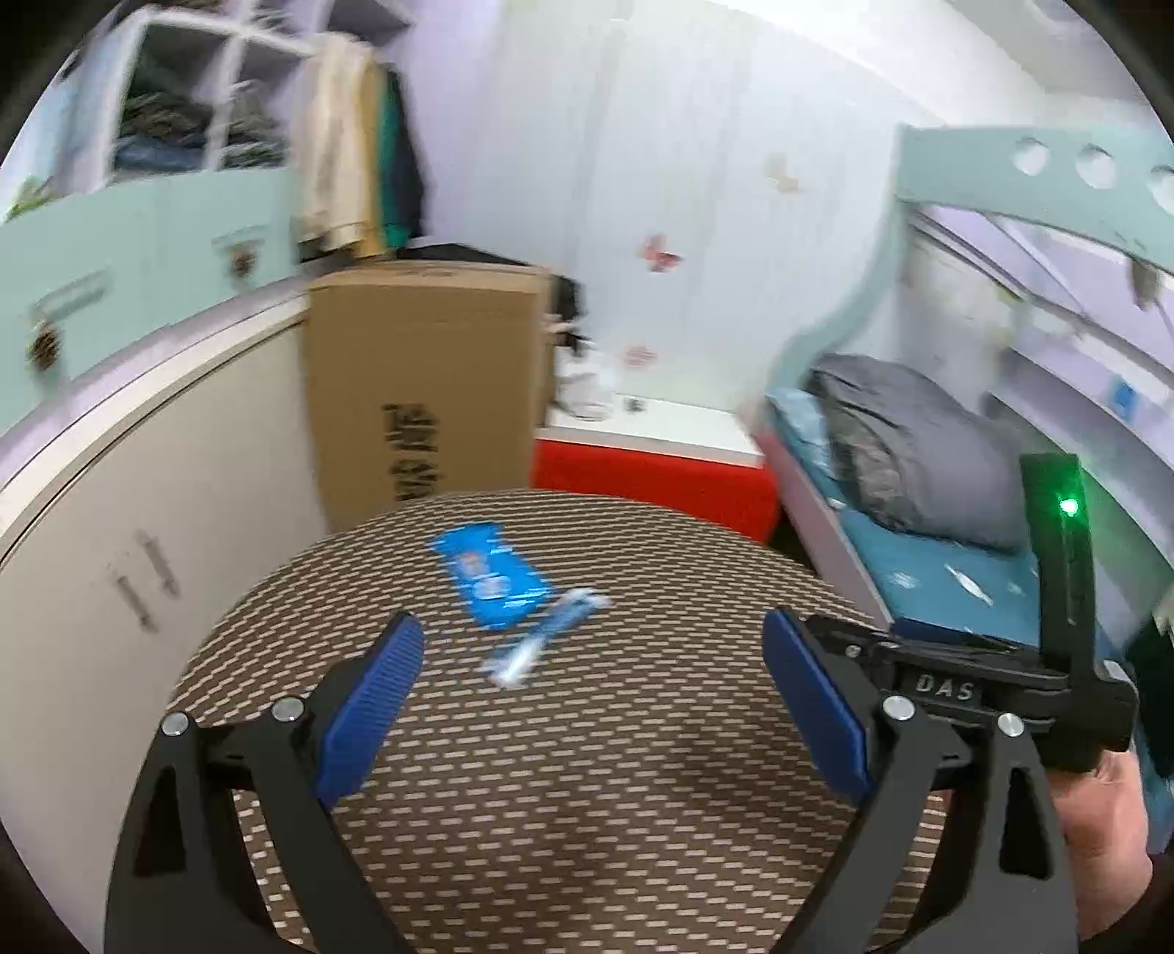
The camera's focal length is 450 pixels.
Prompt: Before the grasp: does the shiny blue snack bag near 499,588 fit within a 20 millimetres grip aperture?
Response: no

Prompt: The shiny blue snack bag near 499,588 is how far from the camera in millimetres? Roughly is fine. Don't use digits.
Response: three hundred fifteen millimetres

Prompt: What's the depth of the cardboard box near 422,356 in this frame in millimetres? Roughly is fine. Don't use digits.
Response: seven hundred nineteen millimetres

